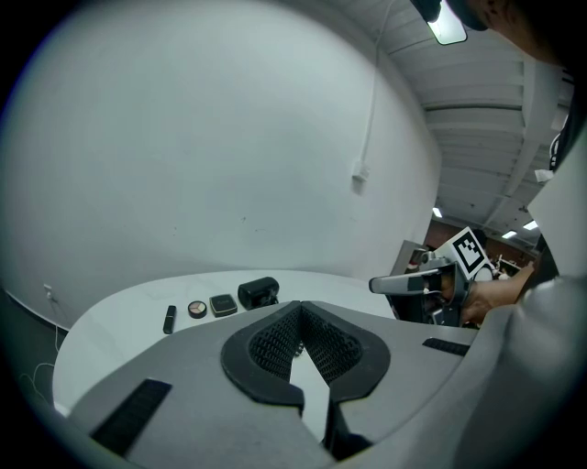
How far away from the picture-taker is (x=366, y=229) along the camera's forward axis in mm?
857

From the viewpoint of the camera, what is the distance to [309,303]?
101 mm

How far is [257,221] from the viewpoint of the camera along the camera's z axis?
1.728ft

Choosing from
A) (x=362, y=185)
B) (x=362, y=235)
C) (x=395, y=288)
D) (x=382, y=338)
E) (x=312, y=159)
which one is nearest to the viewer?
(x=382, y=338)

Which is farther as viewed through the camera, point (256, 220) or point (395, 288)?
point (256, 220)

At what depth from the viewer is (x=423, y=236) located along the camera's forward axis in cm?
162.4

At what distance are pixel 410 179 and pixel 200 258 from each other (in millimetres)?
1616

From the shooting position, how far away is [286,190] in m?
0.543

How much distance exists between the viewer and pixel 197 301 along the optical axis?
11.91 inches

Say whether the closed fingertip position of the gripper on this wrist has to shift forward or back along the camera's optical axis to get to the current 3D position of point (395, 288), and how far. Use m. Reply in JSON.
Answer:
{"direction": "forward", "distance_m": 0.049}

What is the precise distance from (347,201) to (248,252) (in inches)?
21.97

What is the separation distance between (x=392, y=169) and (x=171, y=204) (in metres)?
1.254

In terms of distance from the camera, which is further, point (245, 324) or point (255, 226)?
point (255, 226)

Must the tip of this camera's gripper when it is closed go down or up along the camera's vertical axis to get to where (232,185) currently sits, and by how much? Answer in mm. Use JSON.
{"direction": "up", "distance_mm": 226}

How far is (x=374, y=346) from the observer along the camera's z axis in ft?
0.145

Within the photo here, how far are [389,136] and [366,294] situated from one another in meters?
1.025

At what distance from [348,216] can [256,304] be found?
0.632 metres

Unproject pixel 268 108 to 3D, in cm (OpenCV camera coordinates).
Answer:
(-9.9, -47.1, 40.4)

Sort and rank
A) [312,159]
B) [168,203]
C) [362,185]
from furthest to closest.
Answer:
[362,185], [312,159], [168,203]

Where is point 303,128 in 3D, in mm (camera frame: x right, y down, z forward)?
(33, -437, 486)

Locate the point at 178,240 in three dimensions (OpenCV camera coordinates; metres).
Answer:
(-0.416, 0.021, 0.408)

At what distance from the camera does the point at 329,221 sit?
69.1cm

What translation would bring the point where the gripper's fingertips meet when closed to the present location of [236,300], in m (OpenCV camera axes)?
(-0.189, 0.151, 0.273)

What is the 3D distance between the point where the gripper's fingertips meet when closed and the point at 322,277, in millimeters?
609

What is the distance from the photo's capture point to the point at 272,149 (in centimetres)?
46.7

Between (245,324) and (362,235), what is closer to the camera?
(245,324)

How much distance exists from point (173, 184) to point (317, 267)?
743 mm
